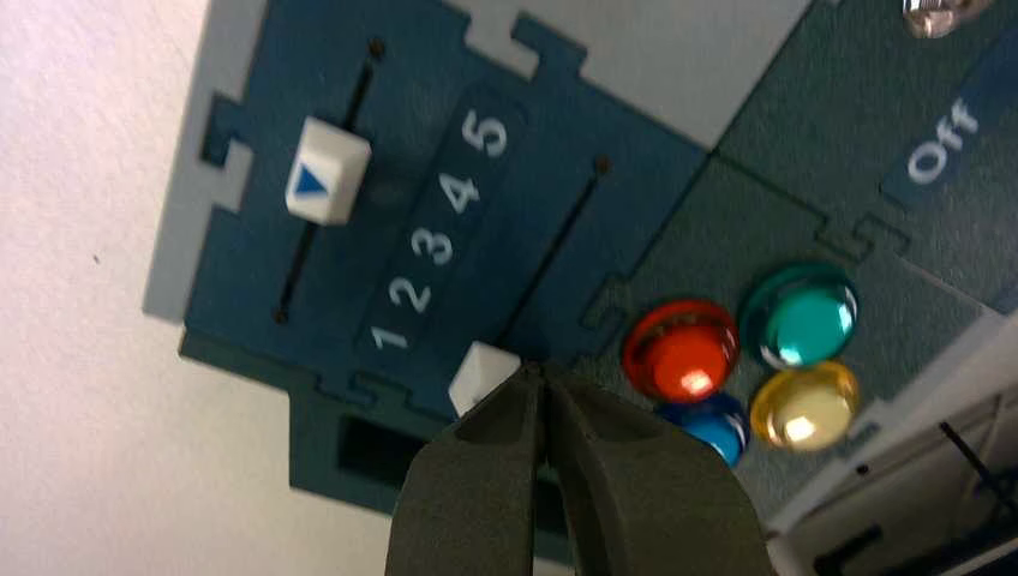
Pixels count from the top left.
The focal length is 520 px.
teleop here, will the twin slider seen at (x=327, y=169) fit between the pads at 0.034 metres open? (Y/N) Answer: Y
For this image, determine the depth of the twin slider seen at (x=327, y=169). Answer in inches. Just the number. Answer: 4.1
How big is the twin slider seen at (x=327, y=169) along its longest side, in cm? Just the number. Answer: 2.1
